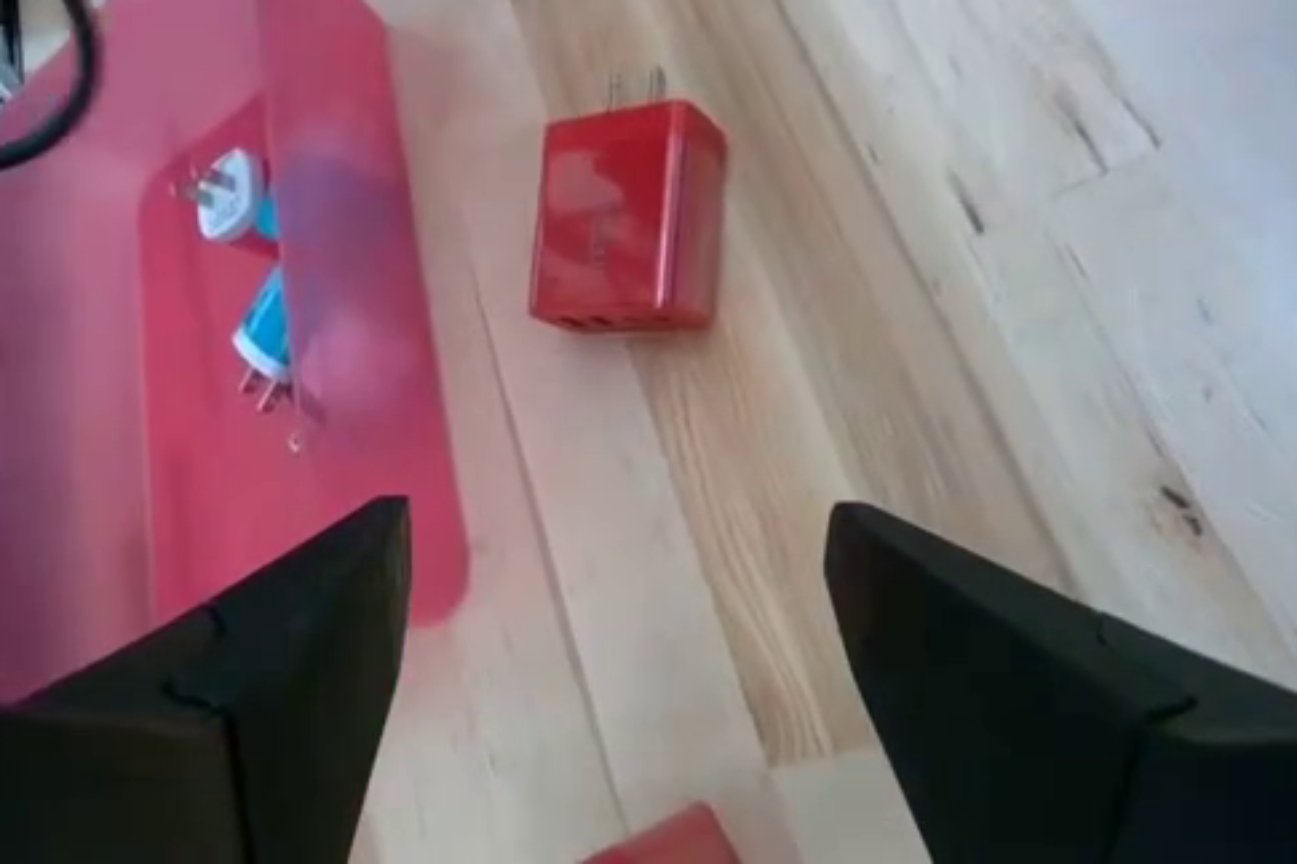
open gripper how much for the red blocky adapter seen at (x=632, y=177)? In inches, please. about 2.0 inches
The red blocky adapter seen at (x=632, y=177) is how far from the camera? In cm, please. about 23.1 centimetres
